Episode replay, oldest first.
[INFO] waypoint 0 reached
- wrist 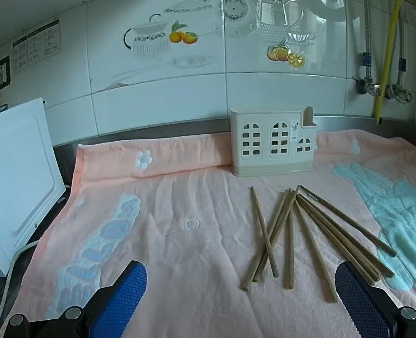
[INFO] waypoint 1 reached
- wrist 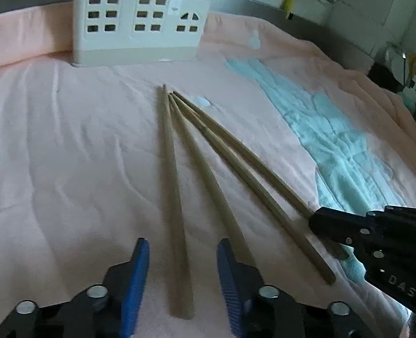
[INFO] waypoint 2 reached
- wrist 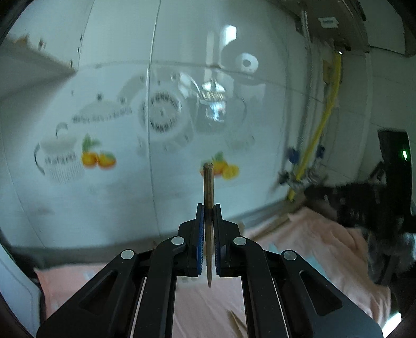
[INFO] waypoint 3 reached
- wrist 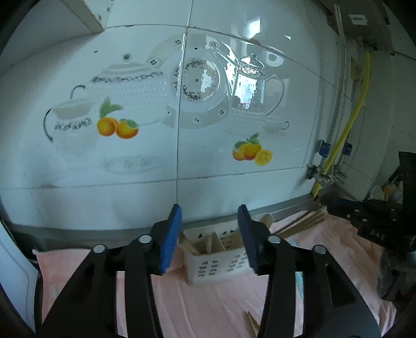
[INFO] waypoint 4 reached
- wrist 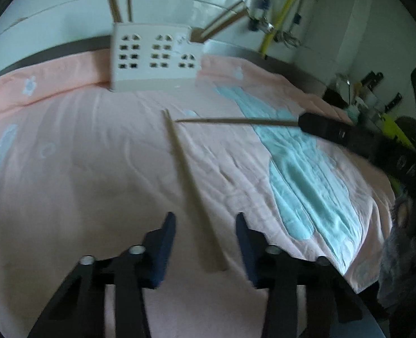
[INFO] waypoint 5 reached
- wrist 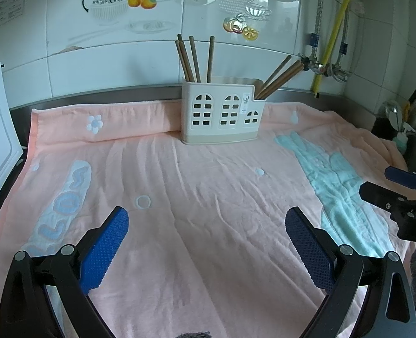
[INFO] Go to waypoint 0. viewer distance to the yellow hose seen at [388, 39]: 426 mm.
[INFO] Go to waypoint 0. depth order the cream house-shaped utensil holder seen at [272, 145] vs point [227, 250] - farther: The cream house-shaped utensil holder seen at [272, 145].
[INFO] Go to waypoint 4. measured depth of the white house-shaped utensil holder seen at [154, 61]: 278 mm.
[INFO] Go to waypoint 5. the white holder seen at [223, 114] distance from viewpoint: 410 mm.
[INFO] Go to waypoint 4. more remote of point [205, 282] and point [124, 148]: Point [124, 148].
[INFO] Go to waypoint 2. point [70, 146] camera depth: 197 mm.
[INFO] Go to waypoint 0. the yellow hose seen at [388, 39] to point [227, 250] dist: 674 mm.
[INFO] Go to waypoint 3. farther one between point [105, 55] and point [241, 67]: Point [241, 67].
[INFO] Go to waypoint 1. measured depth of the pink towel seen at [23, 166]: 145 mm.
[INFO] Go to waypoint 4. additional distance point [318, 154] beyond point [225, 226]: 146 mm.
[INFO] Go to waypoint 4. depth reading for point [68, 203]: 121 mm.
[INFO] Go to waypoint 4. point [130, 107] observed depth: 251 mm.
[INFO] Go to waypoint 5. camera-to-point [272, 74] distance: 394 mm.
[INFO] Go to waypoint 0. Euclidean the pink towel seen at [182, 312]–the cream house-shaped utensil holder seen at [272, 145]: 376 mm.
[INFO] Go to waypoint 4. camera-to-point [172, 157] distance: 194 mm.
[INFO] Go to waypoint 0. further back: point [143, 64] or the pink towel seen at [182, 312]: Point [143, 64].
